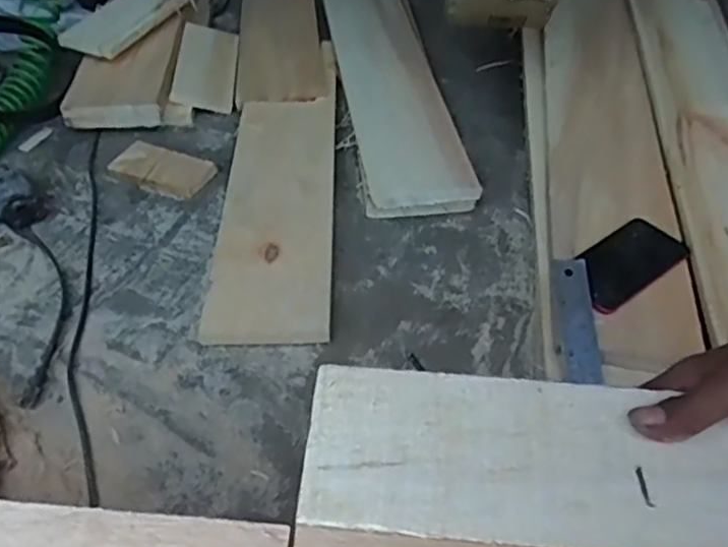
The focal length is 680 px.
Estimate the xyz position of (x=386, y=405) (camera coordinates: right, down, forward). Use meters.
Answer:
(0.014, 0.079, 0.404)

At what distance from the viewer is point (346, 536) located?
1.156 ft

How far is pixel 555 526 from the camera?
0.360 m

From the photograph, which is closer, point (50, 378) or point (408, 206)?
point (50, 378)

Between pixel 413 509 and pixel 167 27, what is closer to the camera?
pixel 413 509

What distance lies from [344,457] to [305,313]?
403mm

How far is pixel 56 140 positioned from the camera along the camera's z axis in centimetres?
102.1

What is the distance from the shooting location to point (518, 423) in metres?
0.398

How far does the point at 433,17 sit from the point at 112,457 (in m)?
0.945

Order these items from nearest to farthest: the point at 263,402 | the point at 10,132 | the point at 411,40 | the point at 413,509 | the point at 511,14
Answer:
the point at 413,509
the point at 263,402
the point at 511,14
the point at 10,132
the point at 411,40

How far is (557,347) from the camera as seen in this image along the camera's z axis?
67.8 cm

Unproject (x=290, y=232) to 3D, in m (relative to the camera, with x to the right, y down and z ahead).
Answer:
(-0.093, -0.052, 0.857)

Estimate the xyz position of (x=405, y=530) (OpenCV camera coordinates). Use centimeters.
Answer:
(2.2, 13.6, 35.5)

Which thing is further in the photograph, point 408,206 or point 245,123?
point 245,123

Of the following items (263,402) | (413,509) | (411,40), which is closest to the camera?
(413,509)

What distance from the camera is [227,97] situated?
3.515 ft

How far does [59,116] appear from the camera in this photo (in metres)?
1.026

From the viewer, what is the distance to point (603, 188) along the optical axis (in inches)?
32.13

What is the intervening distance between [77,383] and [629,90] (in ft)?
2.578

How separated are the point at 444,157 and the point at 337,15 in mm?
428

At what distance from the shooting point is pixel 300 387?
732mm

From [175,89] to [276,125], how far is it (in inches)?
7.29

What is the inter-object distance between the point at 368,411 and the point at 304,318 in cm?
37.8
